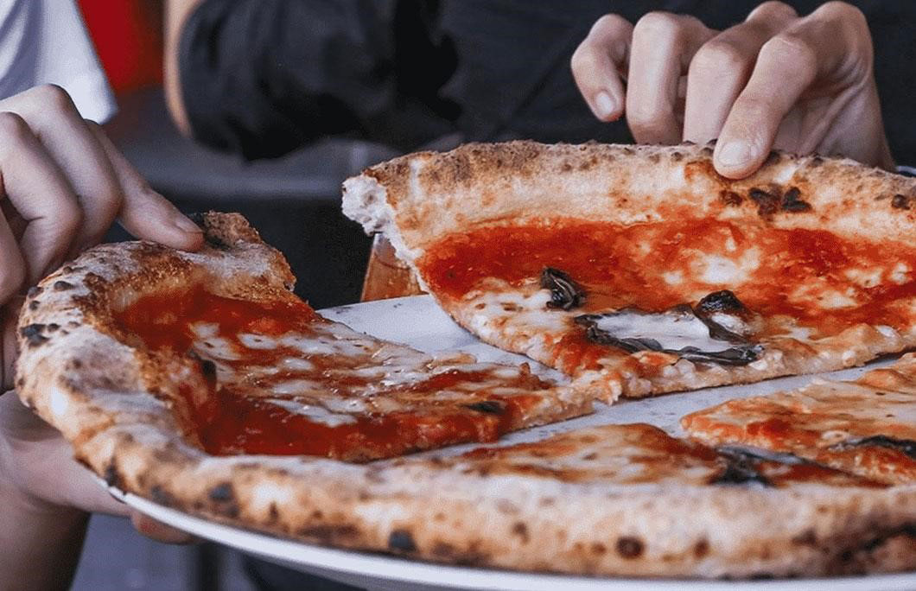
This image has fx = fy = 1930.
If I'm looking through this camera, how far away is point (297, 475)? Measure in cm. Answer in JSON. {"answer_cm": 42.3}
how far apart the dark topping piece @ (670, 332) and the pizza slice @ (257, 361)
Measure in cm. Answer in JSON. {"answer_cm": 12.5}
Camera-wise, the dark topping piece @ (670, 332) or point (773, 504), which is closer? Answer in JSON. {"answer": "point (773, 504)"}
How far off is the pizza slice @ (257, 361) from whoever took this picture? Measure in cm. Answer in JSON. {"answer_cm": 53.2}
What's the length of the vector from point (794, 187) to point (773, 504)? Measure in cm. Answer in JSON. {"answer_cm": 23.2}
How far from the camera would you say point (794, 187) is? Measure in cm. Answer in JSON. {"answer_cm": 62.3}
Where along the depth axis is point (613, 193), counting from the camera? Measure in cm. Answer in JSON. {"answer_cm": 64.4}
